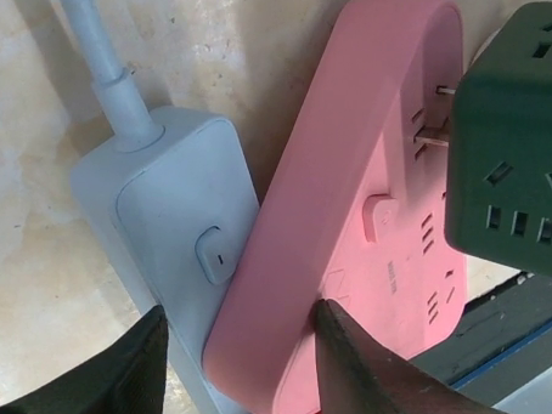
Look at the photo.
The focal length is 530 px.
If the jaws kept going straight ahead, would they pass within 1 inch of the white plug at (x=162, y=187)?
No

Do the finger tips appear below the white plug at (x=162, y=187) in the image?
Yes

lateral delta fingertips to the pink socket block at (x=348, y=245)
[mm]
Right: 30 millimetres

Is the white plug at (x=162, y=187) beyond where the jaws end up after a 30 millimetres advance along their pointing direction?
No

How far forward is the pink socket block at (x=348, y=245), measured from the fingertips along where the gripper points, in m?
0.015 metres

